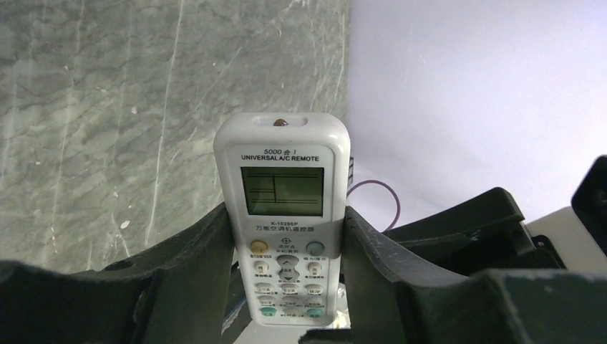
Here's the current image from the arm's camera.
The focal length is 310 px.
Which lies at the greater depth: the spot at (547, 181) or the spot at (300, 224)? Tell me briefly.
The spot at (547, 181) is deeper.
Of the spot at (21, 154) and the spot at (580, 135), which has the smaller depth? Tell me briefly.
I'd say the spot at (21, 154).
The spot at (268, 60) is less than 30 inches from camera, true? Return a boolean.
true
